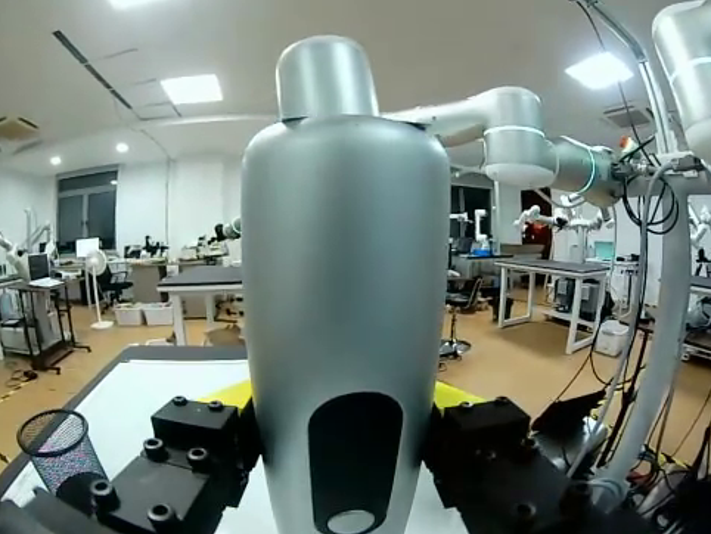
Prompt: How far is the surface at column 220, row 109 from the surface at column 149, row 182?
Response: 2.43 m

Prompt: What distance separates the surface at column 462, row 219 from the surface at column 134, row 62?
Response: 5.18 m

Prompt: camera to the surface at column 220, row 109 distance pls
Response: 3.20 m

